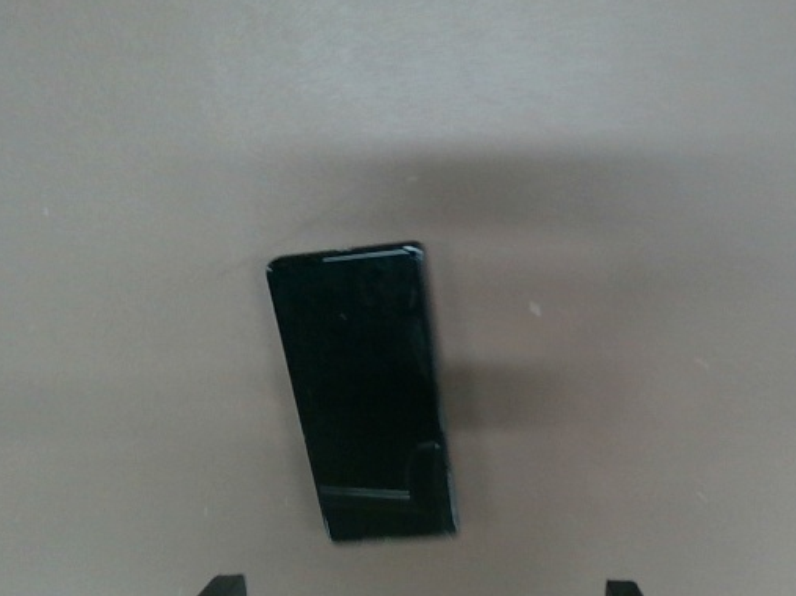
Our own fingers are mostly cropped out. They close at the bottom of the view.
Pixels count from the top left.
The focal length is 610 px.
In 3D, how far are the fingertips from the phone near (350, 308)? 0.153m in a straight line.
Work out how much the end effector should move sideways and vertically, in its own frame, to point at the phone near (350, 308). It's 0.044m to the left and 0.075m up.
